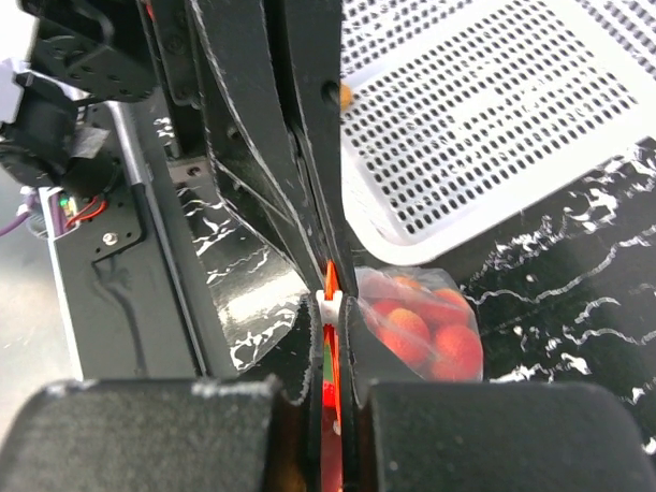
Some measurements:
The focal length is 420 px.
(1) dist the basket @ (505, 117) to the zipper @ (331, 276)?
Solution: 14 inches
(2) dist pixel (426, 241) to pixel (150, 163)?
Solution: 13 inches
(3) dist pixel (574, 246) to pixel (616, 96)?
Solution: 6 inches
